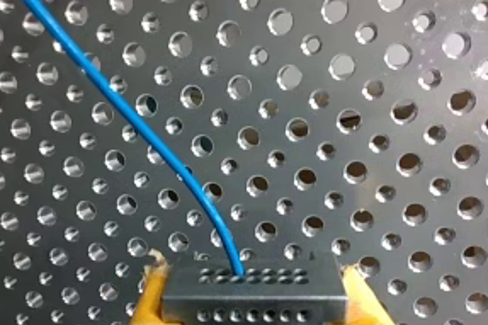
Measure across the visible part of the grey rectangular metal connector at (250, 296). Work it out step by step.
True size ≈ 4.0 cm
Edge pixels: (164, 296), (346, 296)
Apparent size = 346 − 164 = 182 px
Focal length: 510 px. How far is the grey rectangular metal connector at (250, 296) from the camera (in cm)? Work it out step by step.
Distance from the camera = focal length × true size / apparent size = 510 × 4.0 / 182 = 11.2 cm
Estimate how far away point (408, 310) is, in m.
0.215
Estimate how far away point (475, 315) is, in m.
0.210
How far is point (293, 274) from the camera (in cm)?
12.1
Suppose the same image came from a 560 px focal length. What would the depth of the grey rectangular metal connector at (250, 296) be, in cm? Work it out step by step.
Distance from the camera = focal length × true size / apparent size = 560 × 4.0 / 182 = 12.3 cm
